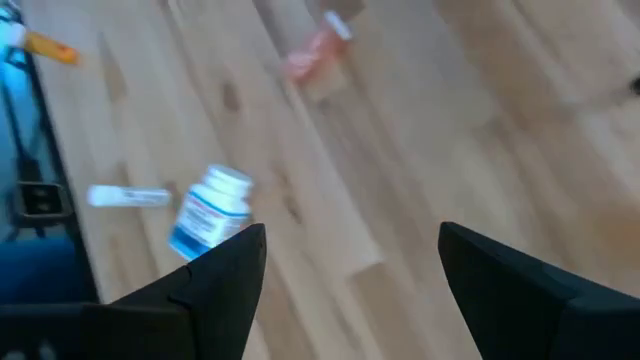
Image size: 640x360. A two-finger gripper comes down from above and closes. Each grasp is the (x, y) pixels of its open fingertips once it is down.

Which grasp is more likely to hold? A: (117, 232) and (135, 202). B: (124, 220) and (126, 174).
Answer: B

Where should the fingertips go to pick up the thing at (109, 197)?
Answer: [[127, 217], [130, 176]]

